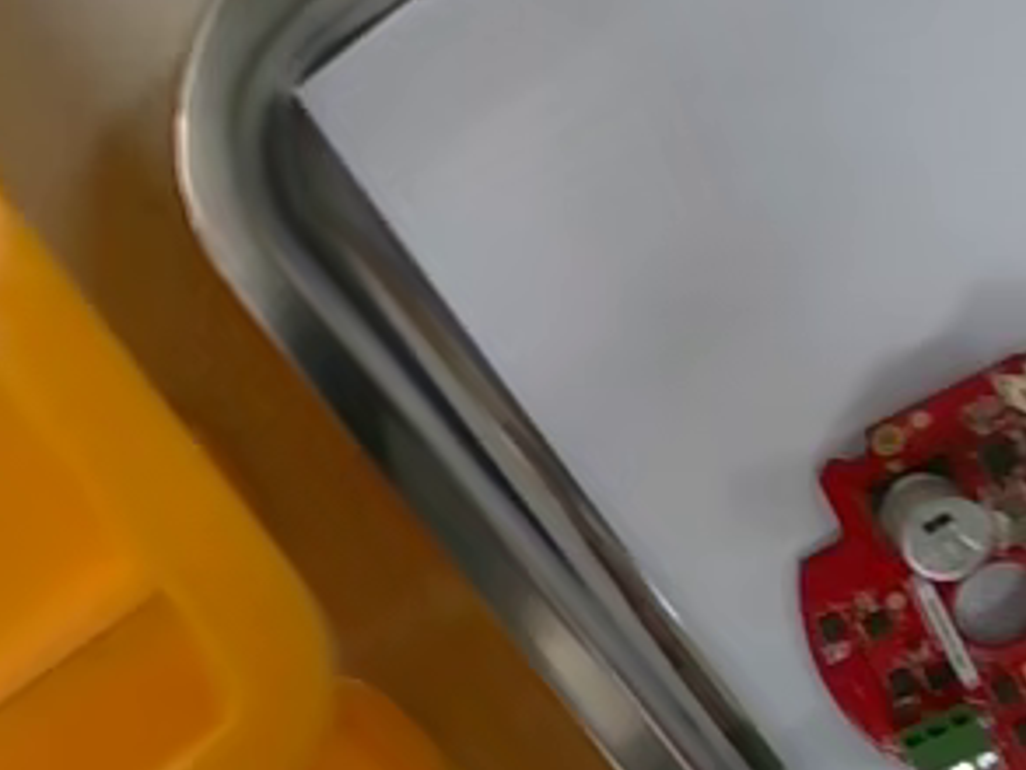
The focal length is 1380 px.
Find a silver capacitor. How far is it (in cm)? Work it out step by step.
Pixel: (940, 533)
Edge pixels: (894, 484), (976, 566)
Size in the image = √((976 - 894)² + (566 - 484)²) = 116 px
Actual size ≈ 2.0 cm
Distance = focal length · actual size / size in the image = 1380 · 2.0 / 116 = 23.8 cm
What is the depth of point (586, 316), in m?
0.26
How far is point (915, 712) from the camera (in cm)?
27.6
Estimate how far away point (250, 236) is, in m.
0.22
